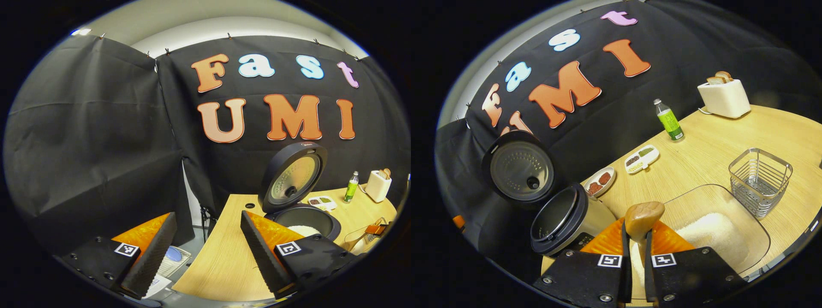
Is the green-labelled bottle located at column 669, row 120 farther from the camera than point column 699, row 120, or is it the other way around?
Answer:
I'd go with point column 699, row 120.
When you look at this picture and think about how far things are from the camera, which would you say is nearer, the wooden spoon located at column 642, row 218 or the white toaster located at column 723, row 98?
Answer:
That's the wooden spoon.
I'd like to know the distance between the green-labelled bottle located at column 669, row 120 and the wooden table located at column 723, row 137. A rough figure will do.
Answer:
roughly 0.22 m
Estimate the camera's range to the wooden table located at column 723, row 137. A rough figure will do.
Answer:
Somewhere near 0.34 m.
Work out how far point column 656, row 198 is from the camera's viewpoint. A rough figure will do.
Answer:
That's 0.34 m.
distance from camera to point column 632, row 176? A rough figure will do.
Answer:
The camera is 0.53 m from point column 632, row 176.
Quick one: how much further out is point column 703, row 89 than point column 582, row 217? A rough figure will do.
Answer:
About 0.22 m.
